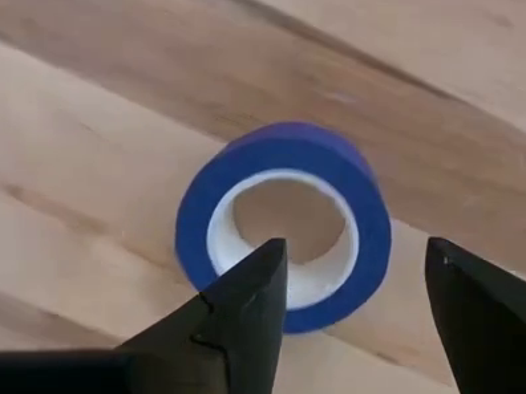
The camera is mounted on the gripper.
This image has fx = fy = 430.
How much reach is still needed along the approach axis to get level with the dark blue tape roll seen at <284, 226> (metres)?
0.038 metres
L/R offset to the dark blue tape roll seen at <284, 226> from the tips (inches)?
0.9 inches to the left
